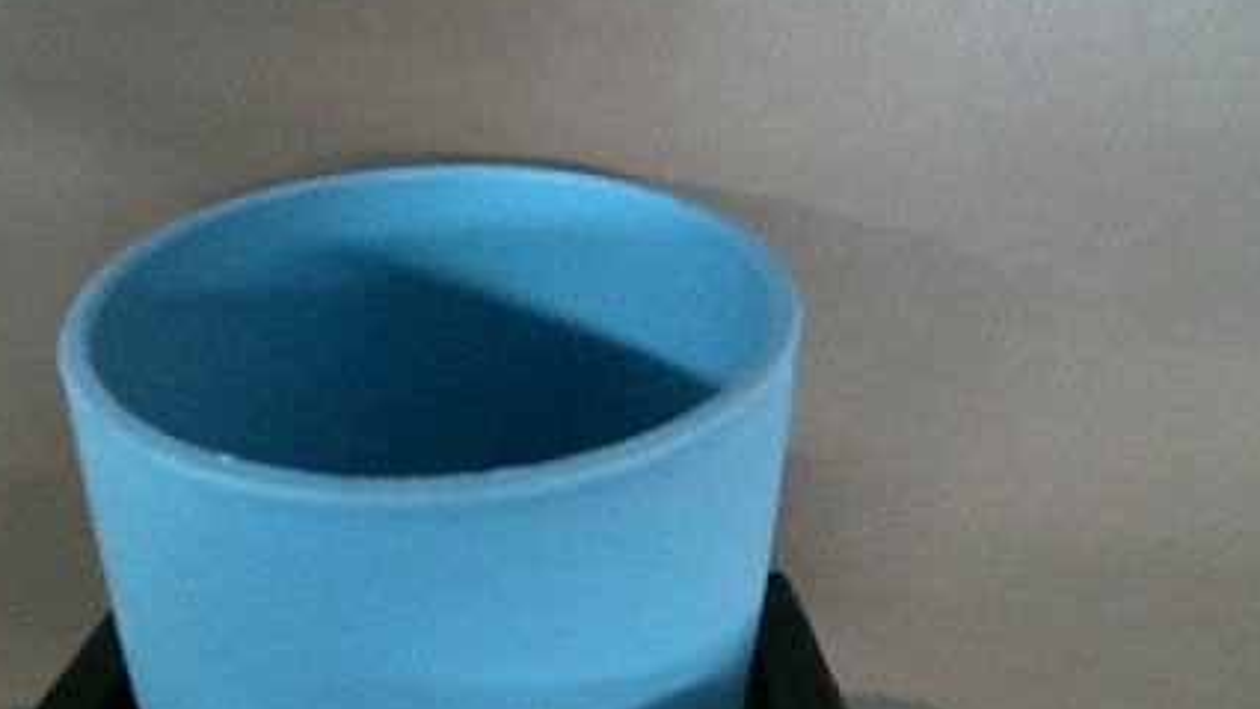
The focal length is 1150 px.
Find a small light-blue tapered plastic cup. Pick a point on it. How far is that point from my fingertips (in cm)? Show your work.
Where the fingertips would meet: pixel (462, 621), depth ≈ 16.4 cm
Small light-blue tapered plastic cup: pixel (434, 434), depth ≈ 16.8 cm
Ahead = object depth - fingertip depth = 16.8 - 16.4 = 0.4 cm
Right of the fingertips ≈ -0.4 cm
Down from the fingertips ≈ -2.6 cm
Straight-line distance = √(ahead² + right² + down²) = √(0.4² + (-0.4)² + (-2.6)²) = 2.7 cm
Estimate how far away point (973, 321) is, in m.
0.17
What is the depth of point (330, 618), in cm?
9.8
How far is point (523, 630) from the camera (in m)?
0.10
